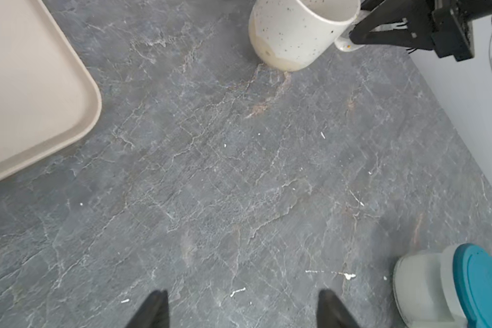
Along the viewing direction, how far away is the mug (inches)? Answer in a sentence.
The range from the camera to the mug is 11.7 inches.

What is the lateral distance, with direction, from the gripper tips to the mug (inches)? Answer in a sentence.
Centering the tool tip on the mug calls for a sideways translation of 2.4 inches right.

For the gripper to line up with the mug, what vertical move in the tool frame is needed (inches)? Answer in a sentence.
The gripper's vertical error to the mug, expressed in its own frame, is 1.3 inches up.

